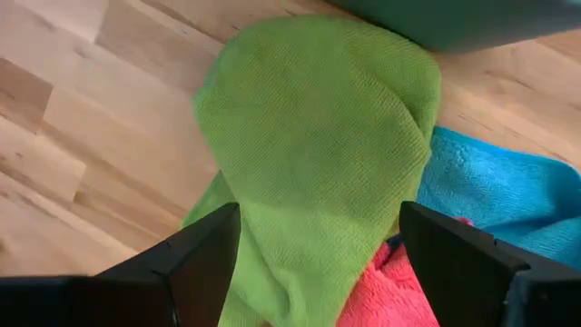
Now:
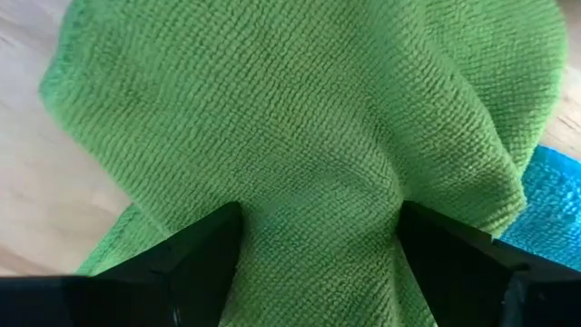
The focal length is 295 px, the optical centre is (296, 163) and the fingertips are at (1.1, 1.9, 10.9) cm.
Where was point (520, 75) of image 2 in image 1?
[420, 90]
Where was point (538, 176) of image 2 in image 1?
[441, 144]
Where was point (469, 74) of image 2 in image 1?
[393, 89]
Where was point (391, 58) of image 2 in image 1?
[349, 86]
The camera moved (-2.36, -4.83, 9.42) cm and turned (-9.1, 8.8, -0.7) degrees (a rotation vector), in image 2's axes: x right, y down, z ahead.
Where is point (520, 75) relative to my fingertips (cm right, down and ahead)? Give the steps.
Match in image 1: (420, 90)
Lens distortion: small
Without the rotation = (420, 90) rotated by (9.1, -8.8, 0.7) degrees = (376, 44)
Shift in x = 376 − 520 = -144 px
Pixels from centre = 376 − 296 = 80 px
Depth = (focal length × move right − pixels from centre × move ahead) / shift = (295 × (-2.36) − 80 × 9.42) / (-144) = (-696.2 − 753.6) / (-144) = -1449.8 / (-144) = 10.1 cm
Right of the camera = (x − centre x) × depth / focal length = (520 − 296) × 10.1 / 295 = 7.7 cm
Down from the camera = (y − centre y) × depth / focal length = (75 − 163) × 10.1 / 295 = -3.0 cm
From the fingertips = (right, down, depth) − fingertips = (7.7, -3.0, 10.1) − (1.1, 1.9, 10.9) = (6.6, -4.9, -0.8) cm
Would closing now pinch that exact spot? no
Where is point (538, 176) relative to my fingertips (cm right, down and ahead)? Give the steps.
Match in image 1: (441, 144)
Lens distortion: small
Without the rotation = (441, 144) rotated by (9.1, -8.8, 0.7) degrees = (391, 100)
Shift in x = 391 − 538 = -147 px
Pixels from centre = 391 − 296 = 95 px
Depth = (focal length × move right − pixels from centre × move ahead) / shift = (295 × (-2.36) − 95 × 9.42) / (-147) = (-696.2 − 894.9) / (-147) = -1591.1 / (-147) = 10.8 cm
Right of the camera = (x − centre x) × depth / focal length = (538 − 296) × 10.8 / 295 = 8.9 cm
Down from the camera = (y − centre y) × depth / focal length = (176 − 163) × 10.8 / 295 = 0.5 cm
From the fingertips = (right, down, depth) − fingertips = (8.9, 0.5, 10.8) − (1.1, 1.9, 10.9) = (7.8, -1.4, -0.1) cm
Would closing now pinch that exact spot? no
